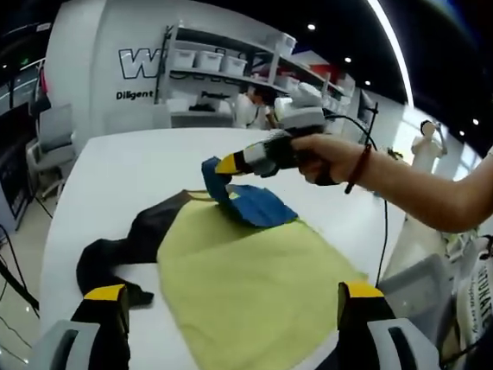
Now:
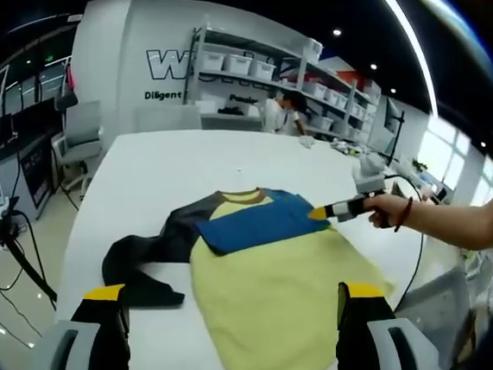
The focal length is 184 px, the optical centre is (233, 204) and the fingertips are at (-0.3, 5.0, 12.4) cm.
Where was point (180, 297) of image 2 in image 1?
[149, 296]
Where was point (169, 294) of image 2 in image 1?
[139, 294]
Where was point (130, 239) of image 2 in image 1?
[100, 242]
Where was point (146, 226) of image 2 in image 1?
[114, 229]
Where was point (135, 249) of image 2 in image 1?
[105, 252]
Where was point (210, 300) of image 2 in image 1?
[178, 298]
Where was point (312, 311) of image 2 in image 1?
[282, 306]
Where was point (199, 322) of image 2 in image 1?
[169, 319]
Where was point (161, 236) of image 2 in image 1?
[128, 238]
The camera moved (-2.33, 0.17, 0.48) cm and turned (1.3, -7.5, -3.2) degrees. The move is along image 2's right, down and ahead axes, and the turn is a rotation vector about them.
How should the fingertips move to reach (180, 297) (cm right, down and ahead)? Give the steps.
Same point in image 1: (149, 296)
Lens distortion: too large to triangulate
Depth ≈ 22.4 cm
Right of the camera ≈ -7.3 cm
Down from the camera ≈ 12.9 cm
Offset = (right, down, depth) - fingertips = (-7.3, 12.9, 22.4) - (-0.3, 5.0, 12.4) = (-7.0, 7.9, 10.0) cm
Would the fingertips close on that exact spot? no
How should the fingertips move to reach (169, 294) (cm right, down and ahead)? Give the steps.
Same point in image 1: (139, 294)
Lens distortion: too large to triangulate
Depth ≈ 22.3 cm
Right of the camera ≈ -8.9 cm
Down from the camera ≈ 12.5 cm
Offset = (right, down, depth) - fingertips = (-8.9, 12.5, 22.3) - (-0.3, 5.0, 12.4) = (-8.6, 7.5, 9.9) cm
Would the fingertips close on that exact spot? no
